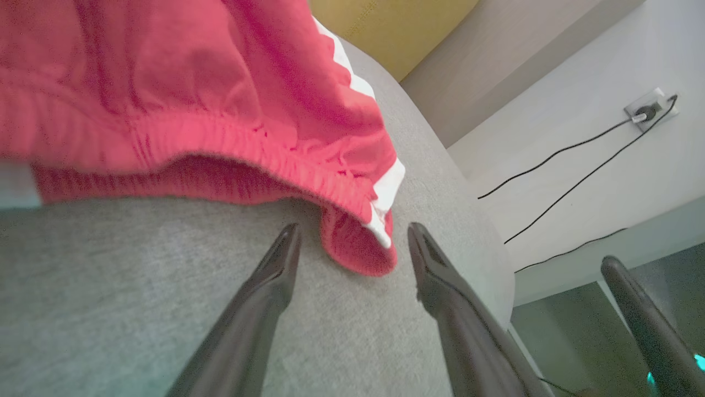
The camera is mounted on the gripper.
Question: Along the viewing direction, how far away is the point at <313, 376>? (Unit: metres) Leave out the unit.
Answer: 0.110

Question: Is the point at <363, 283> in front of the point at <238, 276>, as seen from the camera?
Answer: No.

Question: Which is farther from the spot the photo was taken from, the point at <312, 268> or the point at <176, 275>?
Answer: point at <312, 268>

Question: camera to the point at <354, 326> distance pls
(Unit: metres) Leave out the unit.
Answer: 0.135

Question: Find the distance between the point at <70, 225> and the camera. (Unit: metres) Leave out the unit.
Answer: 0.074

Question: How far are the point at <70, 225> and the point at <312, 268> from each other? (Unit: metres) Leave out the unit.
Answer: 0.088

